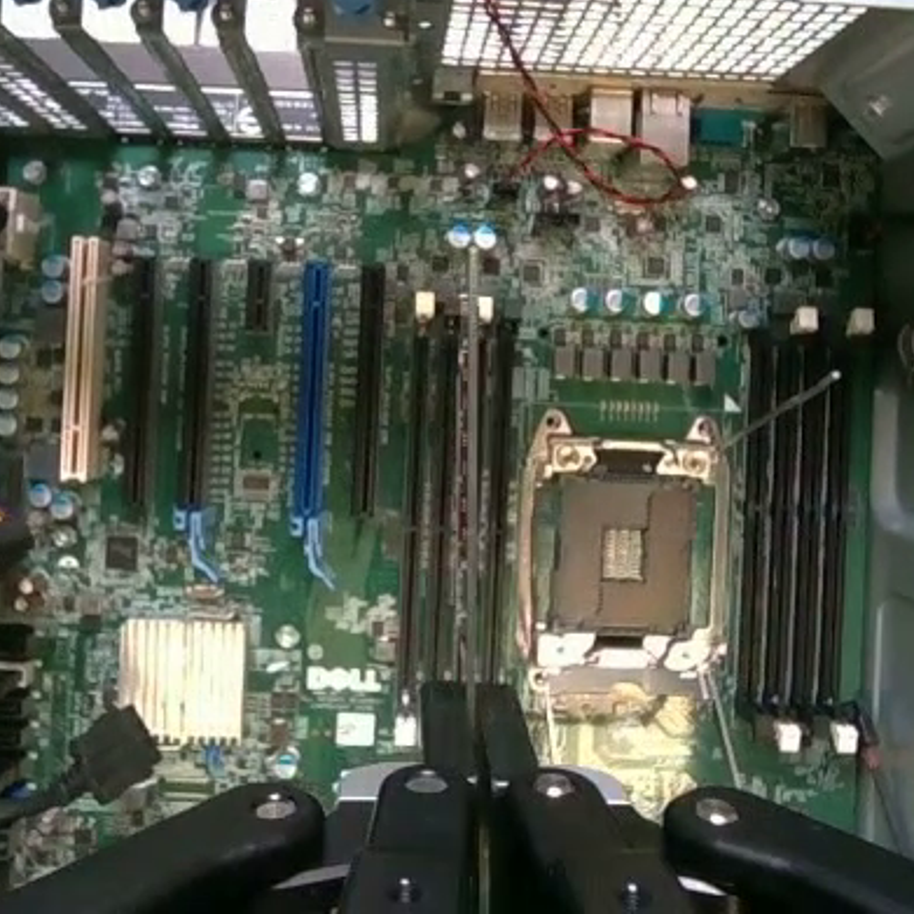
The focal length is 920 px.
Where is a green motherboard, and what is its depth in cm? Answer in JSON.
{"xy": [253, 510], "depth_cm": 33.7}
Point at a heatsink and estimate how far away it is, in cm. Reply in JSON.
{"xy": [181, 674], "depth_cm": 32.8}
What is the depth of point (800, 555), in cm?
33.6
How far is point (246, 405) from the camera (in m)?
0.338
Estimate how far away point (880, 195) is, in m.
0.343
